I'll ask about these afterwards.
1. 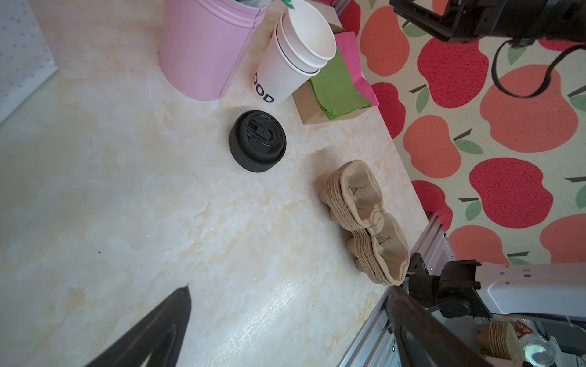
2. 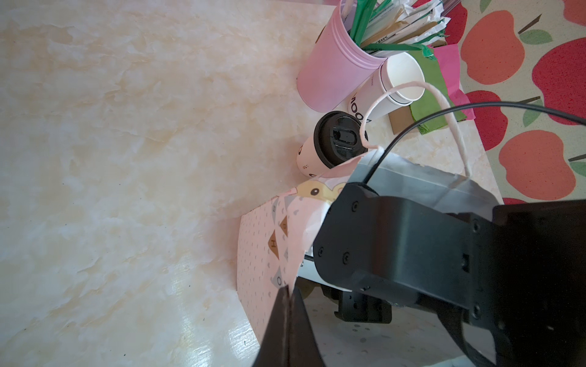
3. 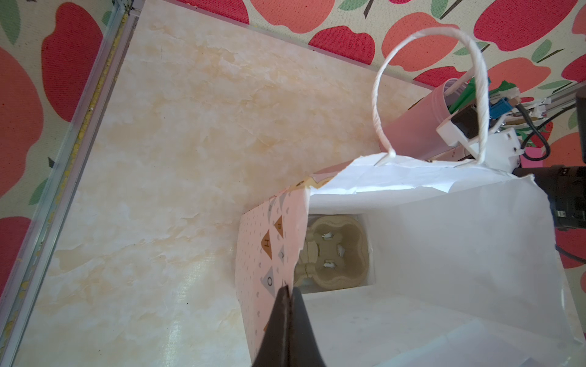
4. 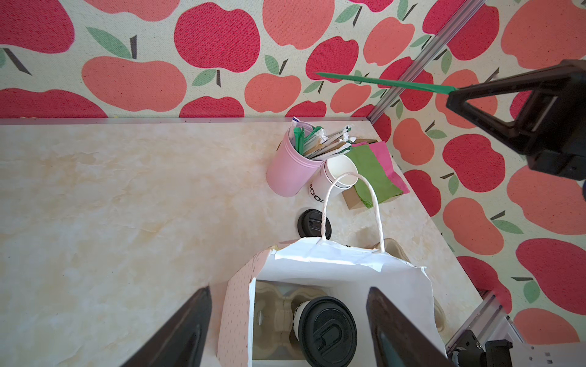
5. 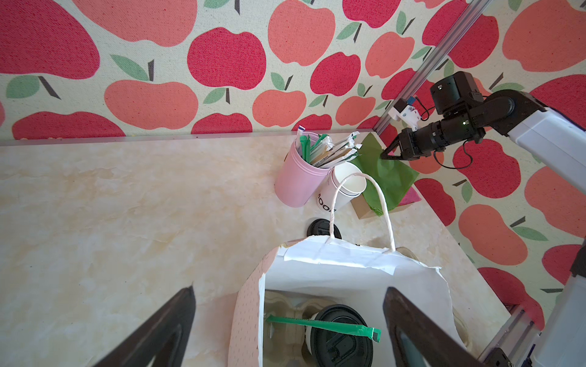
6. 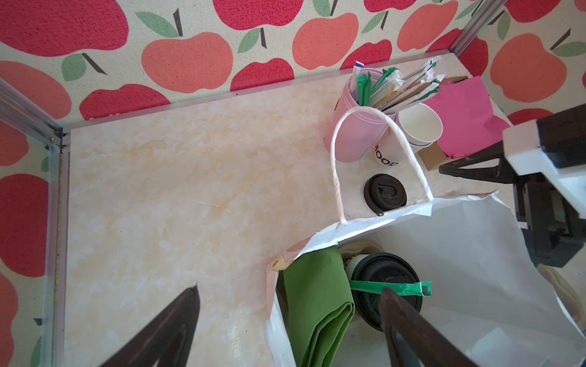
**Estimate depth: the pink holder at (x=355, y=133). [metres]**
about 0.398 m

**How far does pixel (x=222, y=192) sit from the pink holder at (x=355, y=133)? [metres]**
about 0.290 m

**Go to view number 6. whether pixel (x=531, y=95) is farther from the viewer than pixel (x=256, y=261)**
yes

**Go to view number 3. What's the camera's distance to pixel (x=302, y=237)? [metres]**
about 0.094 m

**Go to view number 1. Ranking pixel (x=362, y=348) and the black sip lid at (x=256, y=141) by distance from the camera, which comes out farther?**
pixel (x=362, y=348)

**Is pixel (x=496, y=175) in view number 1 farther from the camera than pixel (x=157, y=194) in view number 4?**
yes

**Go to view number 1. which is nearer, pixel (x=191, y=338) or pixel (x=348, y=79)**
pixel (x=191, y=338)

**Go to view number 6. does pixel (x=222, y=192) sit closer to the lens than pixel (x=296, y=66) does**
yes

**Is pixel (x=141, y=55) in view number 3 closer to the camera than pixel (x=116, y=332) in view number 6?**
no

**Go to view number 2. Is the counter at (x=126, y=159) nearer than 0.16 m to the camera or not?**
no

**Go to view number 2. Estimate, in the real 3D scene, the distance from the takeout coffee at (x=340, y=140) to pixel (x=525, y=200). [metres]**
about 0.728 m

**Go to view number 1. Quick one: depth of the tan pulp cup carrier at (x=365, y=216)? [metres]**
about 0.365 m

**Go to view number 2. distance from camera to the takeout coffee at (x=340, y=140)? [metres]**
about 0.288 m

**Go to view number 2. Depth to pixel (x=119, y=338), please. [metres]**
about 0.265 m

